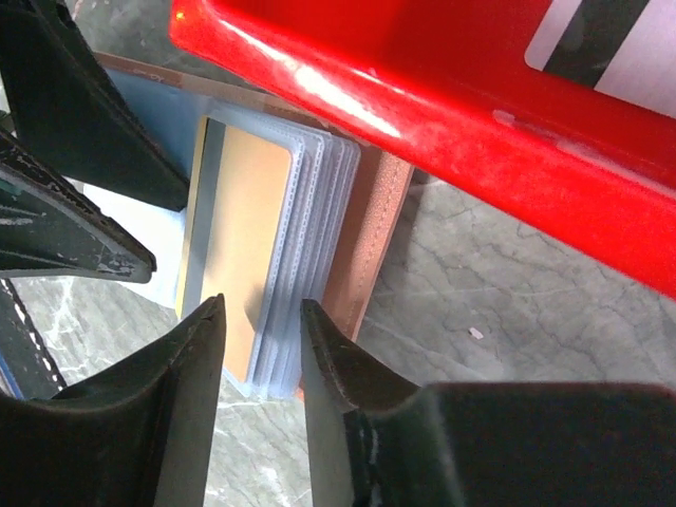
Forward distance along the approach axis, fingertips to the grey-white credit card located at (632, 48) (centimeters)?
2.2 cm
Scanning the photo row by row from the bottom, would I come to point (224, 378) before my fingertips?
yes
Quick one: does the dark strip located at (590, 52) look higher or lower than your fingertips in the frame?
higher
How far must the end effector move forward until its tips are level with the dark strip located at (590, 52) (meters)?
0.026 m
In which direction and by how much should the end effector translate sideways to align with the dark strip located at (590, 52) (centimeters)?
right: 8.1 cm
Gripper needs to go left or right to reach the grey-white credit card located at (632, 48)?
right
